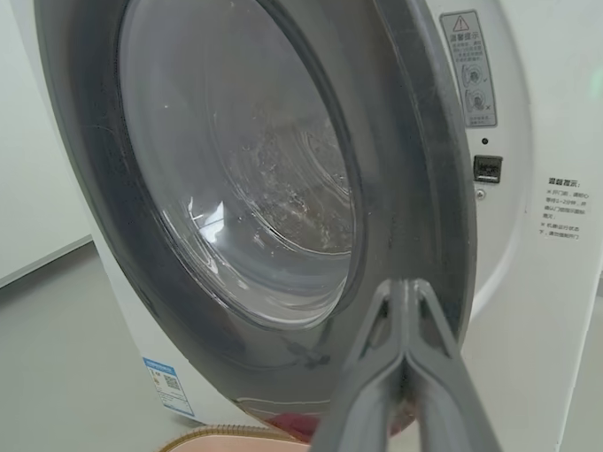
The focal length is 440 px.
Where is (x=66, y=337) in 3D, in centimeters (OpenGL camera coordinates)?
(-49.8, -24.3, -101.0)

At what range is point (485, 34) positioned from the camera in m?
0.291

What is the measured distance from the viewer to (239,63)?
42.0cm

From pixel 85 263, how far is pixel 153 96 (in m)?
1.028

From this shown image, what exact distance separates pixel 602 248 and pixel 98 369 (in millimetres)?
903

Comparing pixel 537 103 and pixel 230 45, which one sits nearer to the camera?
pixel 537 103

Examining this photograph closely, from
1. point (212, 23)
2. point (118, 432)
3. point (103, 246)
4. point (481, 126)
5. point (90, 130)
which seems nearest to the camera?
point (481, 126)

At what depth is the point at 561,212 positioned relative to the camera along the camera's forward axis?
0.942 feet

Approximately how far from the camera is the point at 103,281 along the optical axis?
1233mm

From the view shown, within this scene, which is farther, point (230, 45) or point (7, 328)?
point (7, 328)

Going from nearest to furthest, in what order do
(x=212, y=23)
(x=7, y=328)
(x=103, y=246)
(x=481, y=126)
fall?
(x=481, y=126) → (x=212, y=23) → (x=103, y=246) → (x=7, y=328)

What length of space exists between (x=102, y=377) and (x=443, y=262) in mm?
837

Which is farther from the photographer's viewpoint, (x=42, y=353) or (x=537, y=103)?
(x=42, y=353)

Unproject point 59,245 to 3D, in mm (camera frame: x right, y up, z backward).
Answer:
(-604, -55, -1230)

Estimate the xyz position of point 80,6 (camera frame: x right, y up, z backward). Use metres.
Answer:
(-0.180, 0.181, -0.422)

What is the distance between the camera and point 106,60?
44.7 centimetres

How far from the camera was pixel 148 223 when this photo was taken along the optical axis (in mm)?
505

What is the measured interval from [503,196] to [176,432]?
2.086 feet

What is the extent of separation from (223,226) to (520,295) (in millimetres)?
321

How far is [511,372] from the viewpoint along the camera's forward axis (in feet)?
1.165

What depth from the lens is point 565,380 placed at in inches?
13.00

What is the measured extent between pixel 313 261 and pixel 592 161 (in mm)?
280

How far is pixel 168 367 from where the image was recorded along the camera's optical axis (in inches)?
25.35
